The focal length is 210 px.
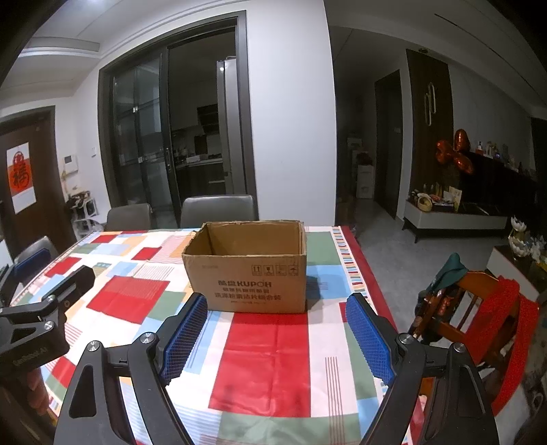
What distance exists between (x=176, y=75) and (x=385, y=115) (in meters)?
3.532

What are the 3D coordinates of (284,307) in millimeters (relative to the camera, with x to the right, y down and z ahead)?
(17, 144, 408)

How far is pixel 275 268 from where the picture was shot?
360mm

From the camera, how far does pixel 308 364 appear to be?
1.014ft

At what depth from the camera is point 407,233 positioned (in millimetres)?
2214

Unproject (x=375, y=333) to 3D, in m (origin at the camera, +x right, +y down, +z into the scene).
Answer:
(0.046, 0.045, 0.082)

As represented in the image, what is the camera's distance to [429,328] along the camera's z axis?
44.8 centimetres

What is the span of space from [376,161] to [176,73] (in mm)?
3741

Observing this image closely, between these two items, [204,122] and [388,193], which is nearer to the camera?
[388,193]

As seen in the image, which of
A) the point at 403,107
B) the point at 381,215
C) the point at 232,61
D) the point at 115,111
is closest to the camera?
the point at 232,61

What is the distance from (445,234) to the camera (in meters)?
2.045

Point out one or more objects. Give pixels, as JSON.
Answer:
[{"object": "wooden chair", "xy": [476, 282]}]

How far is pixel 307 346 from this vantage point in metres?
0.344

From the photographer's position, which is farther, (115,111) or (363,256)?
(115,111)

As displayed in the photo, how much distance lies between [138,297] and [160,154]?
1537 millimetres

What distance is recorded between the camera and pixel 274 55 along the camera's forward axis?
42.04 inches

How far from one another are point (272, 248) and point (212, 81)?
3.687 m

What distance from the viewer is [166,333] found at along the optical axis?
8.0 centimetres
